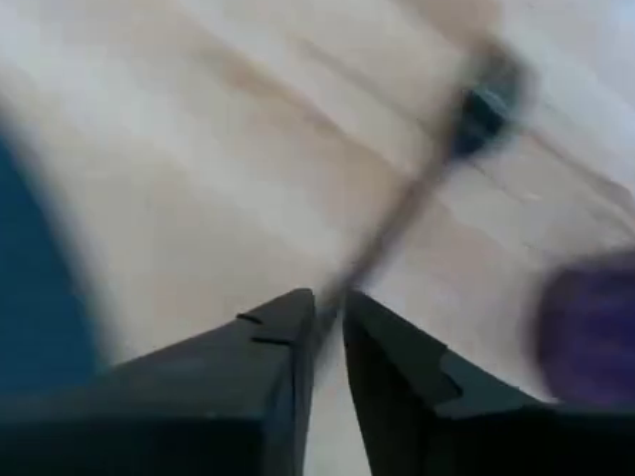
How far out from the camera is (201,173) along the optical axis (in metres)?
0.14

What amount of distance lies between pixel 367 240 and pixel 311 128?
0.04 m

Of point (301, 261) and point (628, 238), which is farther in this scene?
point (628, 238)

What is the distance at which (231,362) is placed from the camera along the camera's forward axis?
0.06 meters

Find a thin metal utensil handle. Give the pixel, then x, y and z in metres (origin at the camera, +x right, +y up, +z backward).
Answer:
[397,233], at (0.027, 0.002, -0.162)

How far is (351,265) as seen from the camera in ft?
0.51

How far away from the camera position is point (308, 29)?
161mm

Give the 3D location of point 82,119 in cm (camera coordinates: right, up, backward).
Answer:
(-7.1, 3.6, -13.4)

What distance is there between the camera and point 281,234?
0.15m

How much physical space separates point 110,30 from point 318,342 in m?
0.12

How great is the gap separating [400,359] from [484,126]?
130 millimetres

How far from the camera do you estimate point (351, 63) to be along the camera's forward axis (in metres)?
0.17

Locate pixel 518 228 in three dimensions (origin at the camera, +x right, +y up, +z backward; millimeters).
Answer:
(75, 4, -178)

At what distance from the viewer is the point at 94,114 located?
135 mm

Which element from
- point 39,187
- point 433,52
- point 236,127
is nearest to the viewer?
point 39,187

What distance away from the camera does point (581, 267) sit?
0.18 m

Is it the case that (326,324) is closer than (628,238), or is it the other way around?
(326,324)

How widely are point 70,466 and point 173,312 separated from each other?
0.349 ft
